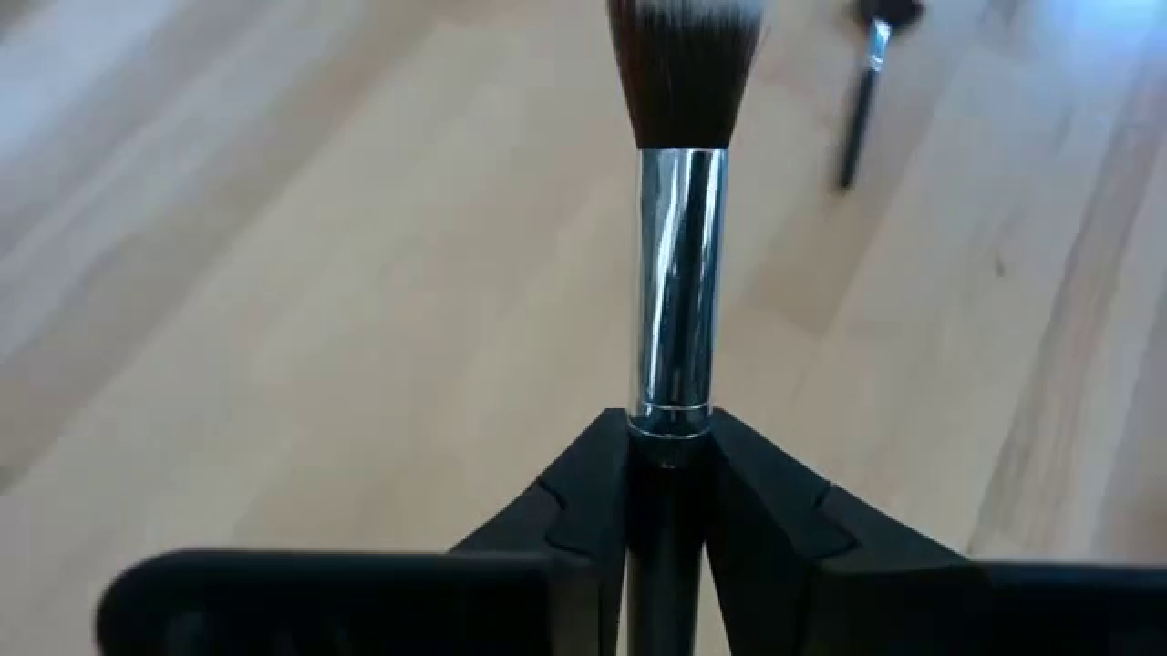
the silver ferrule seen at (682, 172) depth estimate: 3 inches.
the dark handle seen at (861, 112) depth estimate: 13 inches.
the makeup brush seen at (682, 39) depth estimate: 3 inches.
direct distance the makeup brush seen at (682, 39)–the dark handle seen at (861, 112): 13 inches.
